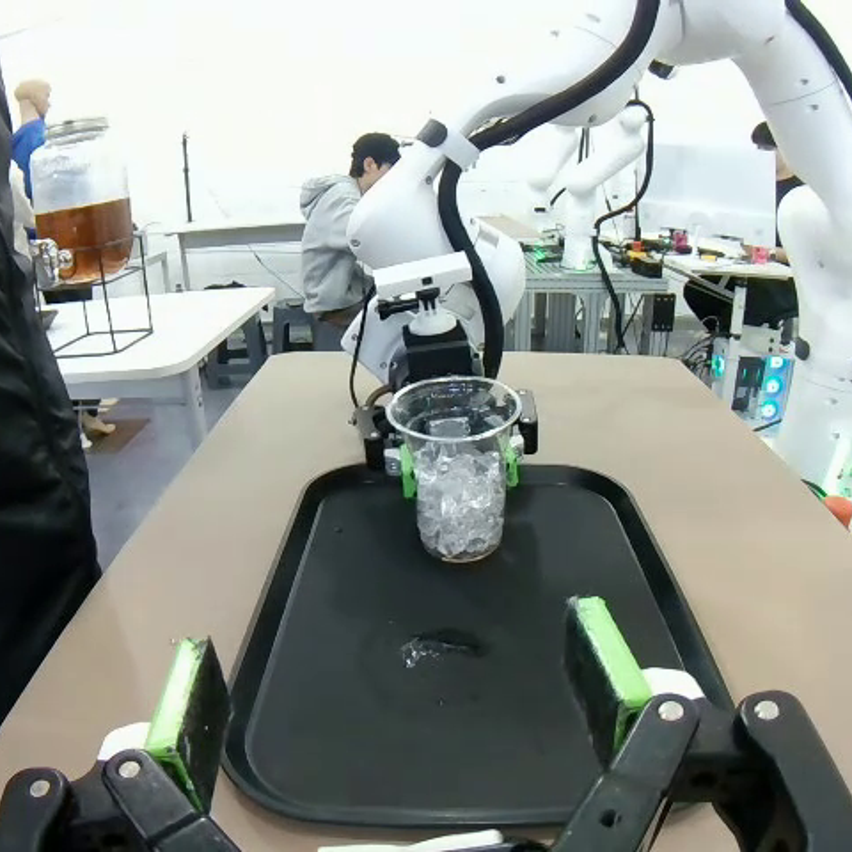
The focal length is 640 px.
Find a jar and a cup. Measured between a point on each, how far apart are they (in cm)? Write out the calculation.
Jar: pixel (80, 196), depth ≈ 85.6 cm
Cup: pixel (458, 473), depth ≈ 40.4 cm
Gap in the image plane ≈ 63.1 cm
Depth gap = 85.6 − 40.4 = 45.2 cm
Distance = √(gap in the image plane² + depth gap²) = √(63.1² + 45.2²) = 77.6 cm
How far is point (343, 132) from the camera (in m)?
3.461
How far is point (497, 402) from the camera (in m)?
0.447
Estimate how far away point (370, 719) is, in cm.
31.4
